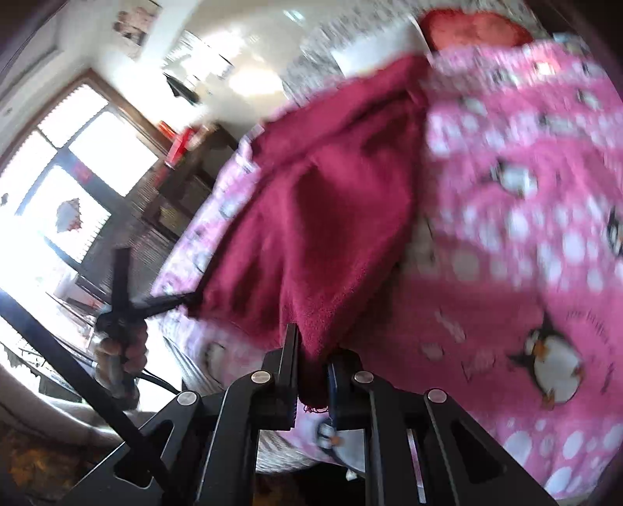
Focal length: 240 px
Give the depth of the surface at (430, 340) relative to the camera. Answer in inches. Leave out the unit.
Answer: 4.5
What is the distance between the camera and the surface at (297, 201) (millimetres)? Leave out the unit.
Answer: 246
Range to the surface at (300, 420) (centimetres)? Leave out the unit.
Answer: 12.1
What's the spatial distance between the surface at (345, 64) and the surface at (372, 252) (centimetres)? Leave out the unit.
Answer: 98.6
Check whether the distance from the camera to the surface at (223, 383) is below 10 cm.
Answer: No
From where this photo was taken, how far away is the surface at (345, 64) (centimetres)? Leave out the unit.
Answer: 69.3
